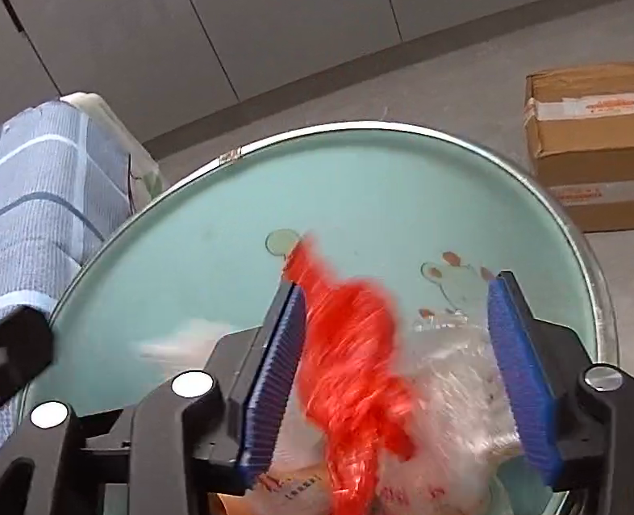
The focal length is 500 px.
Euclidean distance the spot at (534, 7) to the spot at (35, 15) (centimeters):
123.8
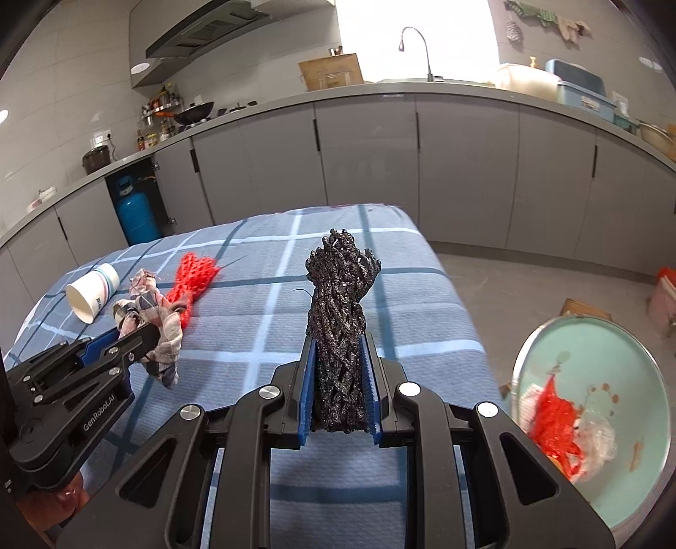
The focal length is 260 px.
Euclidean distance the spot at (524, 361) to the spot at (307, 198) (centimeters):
118.9
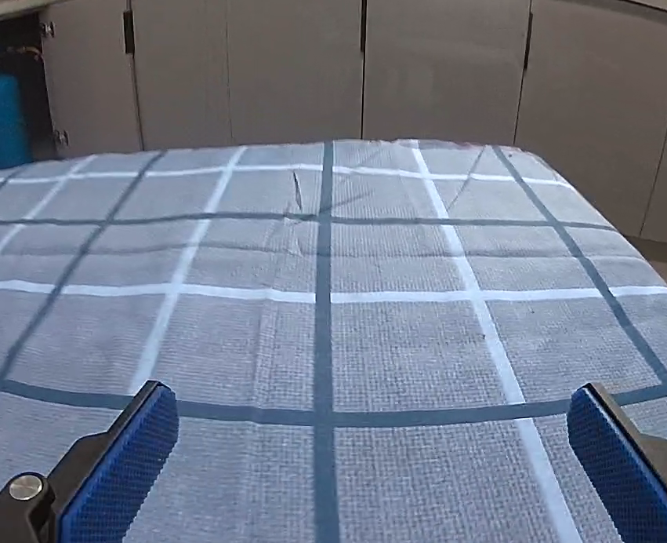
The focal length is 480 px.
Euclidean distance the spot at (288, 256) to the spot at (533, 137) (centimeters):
104.2
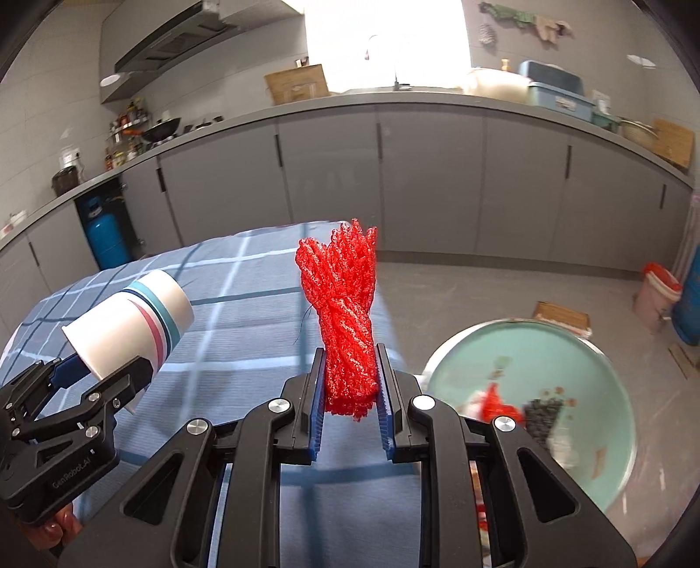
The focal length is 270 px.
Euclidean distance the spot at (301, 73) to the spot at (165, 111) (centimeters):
127.8
